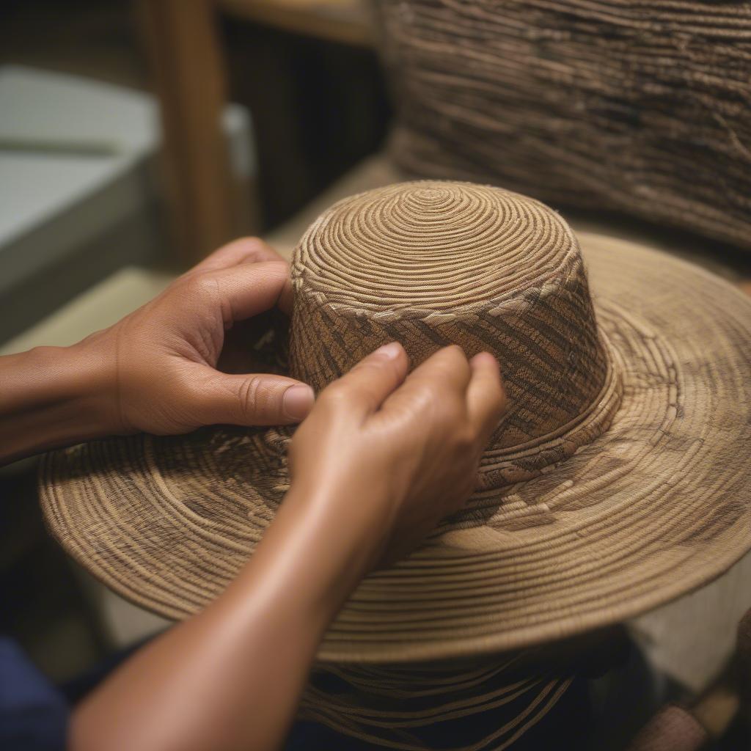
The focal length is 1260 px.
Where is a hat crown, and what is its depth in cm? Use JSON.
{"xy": [461, 303], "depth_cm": 65.7}
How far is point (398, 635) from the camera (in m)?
0.611
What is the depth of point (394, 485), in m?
0.580
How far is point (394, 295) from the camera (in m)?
0.664
